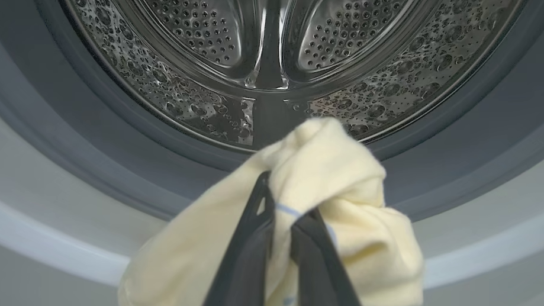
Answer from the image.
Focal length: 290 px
Measured from the camera, the point at (466,239) sits behind the grey gasket at pixel (79,126) by 81 mm.
Measured from the camera, the point at (108,293) sits behind the point at (28,116) by 112 mm.
Measured from the camera, the point at (315,45) sits behind the point at (28,63) by 327 mm.
Measured from the camera, the point at (295,9) sits behind the point at (492,109) by 241 mm.
